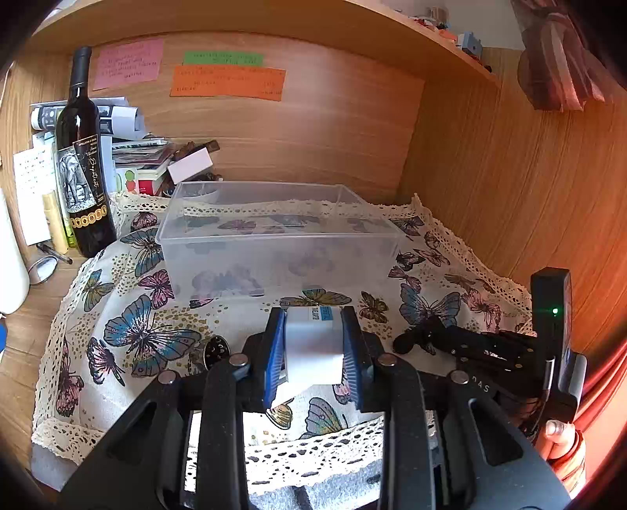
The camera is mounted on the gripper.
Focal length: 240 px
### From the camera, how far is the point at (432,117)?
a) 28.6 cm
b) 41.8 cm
b

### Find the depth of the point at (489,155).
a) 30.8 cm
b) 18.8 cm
a

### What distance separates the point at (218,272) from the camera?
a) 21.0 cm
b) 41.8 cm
a

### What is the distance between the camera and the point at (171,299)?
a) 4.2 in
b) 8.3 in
b

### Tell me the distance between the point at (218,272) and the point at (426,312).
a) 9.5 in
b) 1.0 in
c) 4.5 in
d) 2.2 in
a

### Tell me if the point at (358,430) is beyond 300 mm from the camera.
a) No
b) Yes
a

